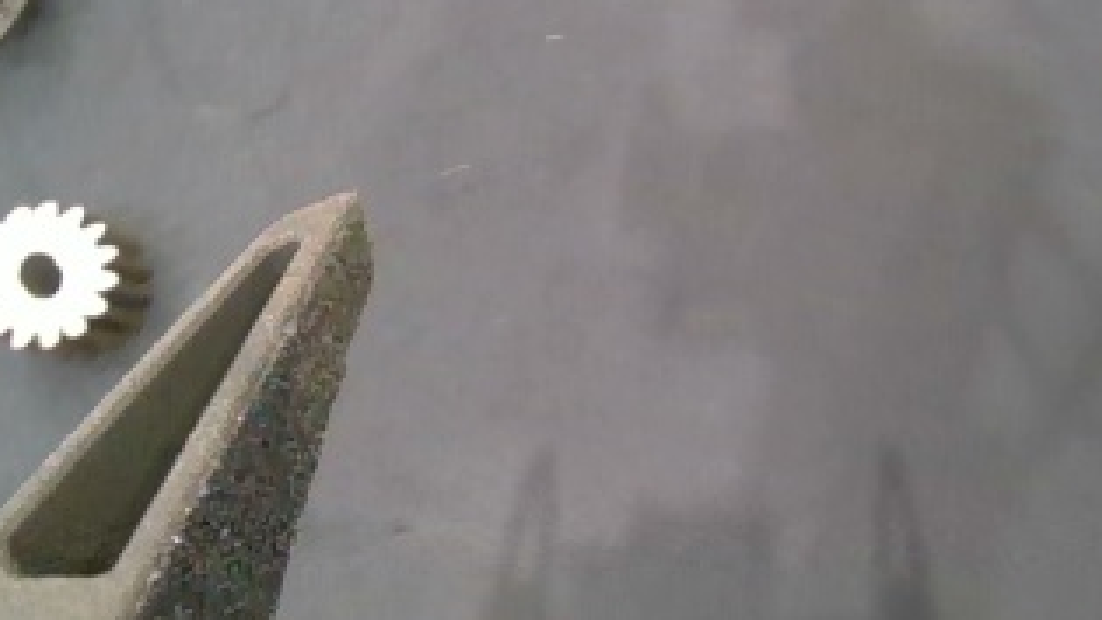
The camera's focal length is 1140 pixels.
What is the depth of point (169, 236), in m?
0.351
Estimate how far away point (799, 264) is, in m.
0.357
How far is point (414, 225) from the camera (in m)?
0.354
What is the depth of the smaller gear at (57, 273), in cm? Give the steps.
True span ~ 4.1 cm
Edges: (57, 204), (57, 348)
Span in the image = 348 - 204 = 144 px
Depth = focal length * true span / span in the image = 1140 * 4.1 / 144 = 32.5 cm
